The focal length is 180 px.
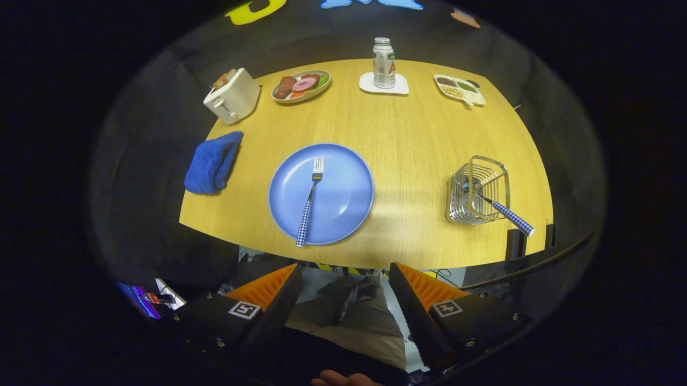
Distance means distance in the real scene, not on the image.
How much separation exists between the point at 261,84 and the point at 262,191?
0.621 meters

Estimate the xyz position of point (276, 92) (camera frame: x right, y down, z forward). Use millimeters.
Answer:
(-239, -415, 448)

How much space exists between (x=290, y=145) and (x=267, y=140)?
8.7 cm

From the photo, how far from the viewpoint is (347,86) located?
42.8 centimetres

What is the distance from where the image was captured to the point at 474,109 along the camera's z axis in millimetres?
334

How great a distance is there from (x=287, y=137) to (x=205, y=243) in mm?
606

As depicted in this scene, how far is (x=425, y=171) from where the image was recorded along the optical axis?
0.315 meters

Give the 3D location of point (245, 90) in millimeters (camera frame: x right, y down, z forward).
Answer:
(-332, -405, 384)

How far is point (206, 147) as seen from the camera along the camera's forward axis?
14.02 inches

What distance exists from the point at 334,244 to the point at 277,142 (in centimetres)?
31.3

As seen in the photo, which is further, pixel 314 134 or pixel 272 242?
pixel 314 134

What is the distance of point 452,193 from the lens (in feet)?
0.920

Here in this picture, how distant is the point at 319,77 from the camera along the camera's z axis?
0.439 m

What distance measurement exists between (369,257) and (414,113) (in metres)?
0.384

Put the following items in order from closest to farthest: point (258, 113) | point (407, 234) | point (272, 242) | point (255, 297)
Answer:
point (255, 297) < point (407, 234) < point (272, 242) < point (258, 113)

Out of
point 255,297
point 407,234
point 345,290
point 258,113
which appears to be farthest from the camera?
point 345,290

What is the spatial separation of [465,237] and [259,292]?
324mm

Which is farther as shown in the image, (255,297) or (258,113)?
(258,113)

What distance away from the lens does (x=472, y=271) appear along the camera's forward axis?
78.6 cm

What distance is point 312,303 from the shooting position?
514 millimetres

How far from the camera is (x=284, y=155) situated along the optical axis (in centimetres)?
38.0

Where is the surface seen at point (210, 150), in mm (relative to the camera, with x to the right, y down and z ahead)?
(-373, -153, 349)

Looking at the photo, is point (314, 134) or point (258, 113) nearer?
point (314, 134)
